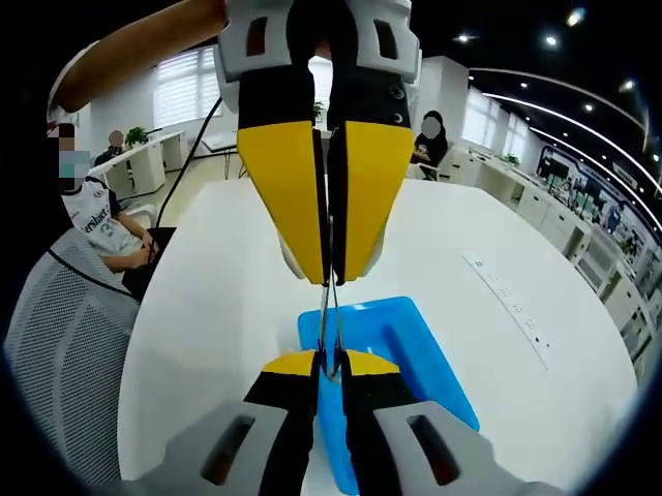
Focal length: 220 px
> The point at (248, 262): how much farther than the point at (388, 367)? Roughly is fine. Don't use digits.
Two hundred thirty-six millimetres.
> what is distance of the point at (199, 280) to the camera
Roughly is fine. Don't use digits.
Two hundred seventy-six millimetres.
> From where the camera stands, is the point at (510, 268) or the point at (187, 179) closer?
The point at (510, 268).
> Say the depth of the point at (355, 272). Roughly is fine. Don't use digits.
Sixty-three millimetres.
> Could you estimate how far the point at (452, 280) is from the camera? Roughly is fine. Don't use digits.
Three hundred twenty-eight millimetres.
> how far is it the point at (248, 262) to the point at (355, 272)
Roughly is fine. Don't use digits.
Two hundred eighty-nine millimetres.
